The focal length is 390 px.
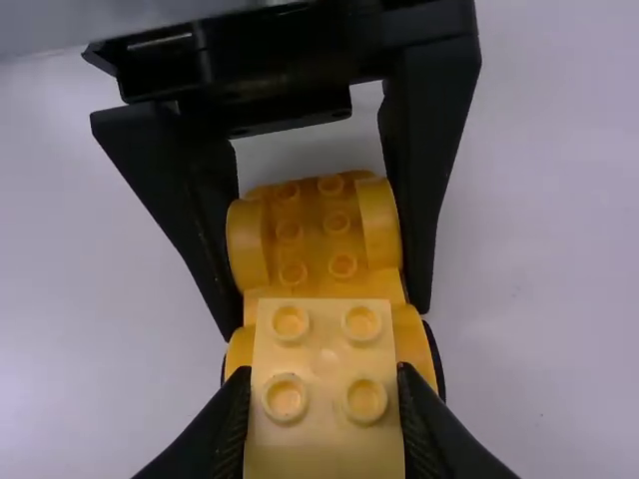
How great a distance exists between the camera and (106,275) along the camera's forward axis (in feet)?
0.535

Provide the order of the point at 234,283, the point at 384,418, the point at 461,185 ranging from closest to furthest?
the point at 384,418, the point at 234,283, the point at 461,185

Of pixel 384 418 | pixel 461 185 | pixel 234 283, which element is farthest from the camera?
pixel 461 185

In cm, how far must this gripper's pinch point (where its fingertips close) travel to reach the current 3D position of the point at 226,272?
5.1

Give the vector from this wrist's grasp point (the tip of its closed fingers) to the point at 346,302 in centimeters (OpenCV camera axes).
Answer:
(0.6, -2.0, 0.2)

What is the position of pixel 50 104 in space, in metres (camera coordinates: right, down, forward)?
(-0.159, -0.083, 0.228)

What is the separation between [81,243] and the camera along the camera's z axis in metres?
0.173

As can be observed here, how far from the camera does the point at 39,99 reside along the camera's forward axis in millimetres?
232

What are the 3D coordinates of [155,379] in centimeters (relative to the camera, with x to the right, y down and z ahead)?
(-5.9, 4.8, 13.8)

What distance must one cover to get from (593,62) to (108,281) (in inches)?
9.77

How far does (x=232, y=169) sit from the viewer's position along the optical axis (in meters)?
0.154

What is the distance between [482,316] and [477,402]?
0.029m

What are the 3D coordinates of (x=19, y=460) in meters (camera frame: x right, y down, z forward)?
(-0.101, 0.073, 0.130)

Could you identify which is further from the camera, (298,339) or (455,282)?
(455,282)

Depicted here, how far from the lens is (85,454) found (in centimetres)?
12.9

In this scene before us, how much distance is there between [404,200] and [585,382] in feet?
0.267

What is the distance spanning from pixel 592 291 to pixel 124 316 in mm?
173

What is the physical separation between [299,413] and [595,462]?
9.2 cm

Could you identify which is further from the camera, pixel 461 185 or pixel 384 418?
pixel 461 185

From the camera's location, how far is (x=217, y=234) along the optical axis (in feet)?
0.403

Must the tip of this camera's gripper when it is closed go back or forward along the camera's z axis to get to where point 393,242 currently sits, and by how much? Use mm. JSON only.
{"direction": "forward", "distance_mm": 27}

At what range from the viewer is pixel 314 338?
9.2cm

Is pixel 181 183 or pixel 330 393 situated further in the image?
pixel 181 183

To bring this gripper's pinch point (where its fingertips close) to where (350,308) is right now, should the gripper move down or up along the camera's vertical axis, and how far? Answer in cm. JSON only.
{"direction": "up", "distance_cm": 1.9}

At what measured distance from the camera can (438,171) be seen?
0.353ft

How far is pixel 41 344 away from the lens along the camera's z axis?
0.151 metres

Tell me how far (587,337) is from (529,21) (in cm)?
17.7
